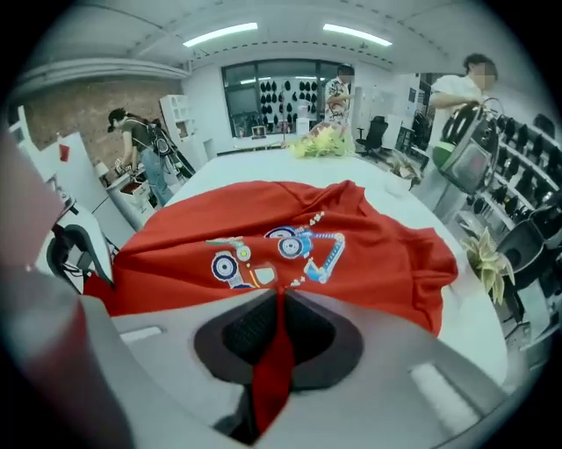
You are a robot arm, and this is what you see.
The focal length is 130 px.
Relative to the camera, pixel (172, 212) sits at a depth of 0.20 metres.
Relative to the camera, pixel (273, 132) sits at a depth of 3.57 metres.
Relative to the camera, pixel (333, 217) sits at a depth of 0.16 metres.
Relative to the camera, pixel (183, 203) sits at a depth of 0.21 metres.
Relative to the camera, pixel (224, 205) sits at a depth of 0.19 metres.
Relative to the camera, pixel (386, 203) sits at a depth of 0.22 metres.
